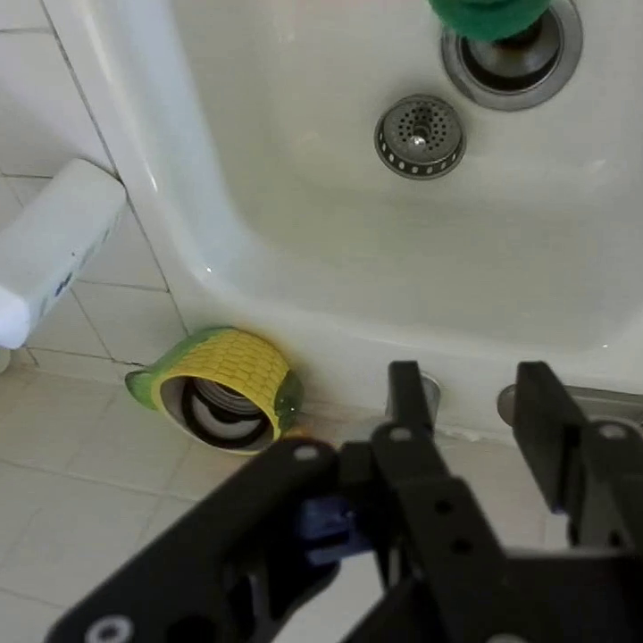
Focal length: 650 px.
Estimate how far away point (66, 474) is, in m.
0.63
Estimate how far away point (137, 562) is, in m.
0.09
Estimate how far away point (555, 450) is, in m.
0.14
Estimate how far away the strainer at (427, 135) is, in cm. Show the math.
Real size ≈ 7.7 cm
Endpoints: (378, 154), (460, 123)
Size in pixels = sqrt((460 - 378)^2 + (154 - 123)^2) = 88 px
Distance = focal length * real size / size in pixels = 650 * 7.7 / 88 = 56.9 cm
